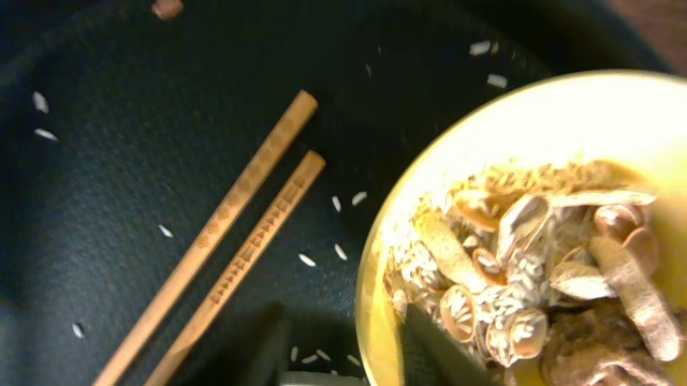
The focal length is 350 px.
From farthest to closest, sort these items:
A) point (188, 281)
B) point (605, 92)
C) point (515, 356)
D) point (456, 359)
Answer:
point (188, 281) → point (515, 356) → point (605, 92) → point (456, 359)

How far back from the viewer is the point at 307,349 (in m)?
0.146

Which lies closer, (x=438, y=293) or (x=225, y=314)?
(x=438, y=293)

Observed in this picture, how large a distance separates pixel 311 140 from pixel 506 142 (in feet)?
0.225

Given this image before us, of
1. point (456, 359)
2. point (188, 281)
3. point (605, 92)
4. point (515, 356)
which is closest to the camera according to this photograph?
point (456, 359)

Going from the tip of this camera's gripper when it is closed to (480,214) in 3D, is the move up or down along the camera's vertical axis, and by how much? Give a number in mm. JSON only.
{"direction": "up", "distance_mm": 27}

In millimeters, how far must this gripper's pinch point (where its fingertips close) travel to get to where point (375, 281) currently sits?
15

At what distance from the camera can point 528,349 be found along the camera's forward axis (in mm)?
115

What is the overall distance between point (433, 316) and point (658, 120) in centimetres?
8.7

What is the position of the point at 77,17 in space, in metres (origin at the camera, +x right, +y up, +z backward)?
(-0.101, 0.067, -0.133)

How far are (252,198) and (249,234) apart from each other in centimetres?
1.5

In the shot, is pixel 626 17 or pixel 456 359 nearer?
pixel 456 359

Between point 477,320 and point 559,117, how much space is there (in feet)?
0.231

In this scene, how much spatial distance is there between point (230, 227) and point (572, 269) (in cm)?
12.4

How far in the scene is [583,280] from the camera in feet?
0.367

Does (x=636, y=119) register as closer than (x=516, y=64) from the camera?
Yes

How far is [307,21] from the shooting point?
0.131m

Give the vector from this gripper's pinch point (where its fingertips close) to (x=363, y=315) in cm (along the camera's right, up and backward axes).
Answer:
(0.6, 0.1, -0.1)

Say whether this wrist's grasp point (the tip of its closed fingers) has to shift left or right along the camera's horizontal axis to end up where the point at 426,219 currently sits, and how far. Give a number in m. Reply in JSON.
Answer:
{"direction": "right", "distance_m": 0.031}

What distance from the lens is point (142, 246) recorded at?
145 millimetres

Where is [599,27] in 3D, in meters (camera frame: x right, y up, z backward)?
(0.092, 0.059, -0.123)

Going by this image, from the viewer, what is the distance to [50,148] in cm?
14.2

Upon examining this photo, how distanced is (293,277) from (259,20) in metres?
0.101

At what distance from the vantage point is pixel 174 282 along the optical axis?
14.2cm

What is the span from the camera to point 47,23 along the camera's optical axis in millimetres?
132

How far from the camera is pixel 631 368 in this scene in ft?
0.332

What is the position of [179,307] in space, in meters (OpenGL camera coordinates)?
(-0.067, -0.048, -0.145)
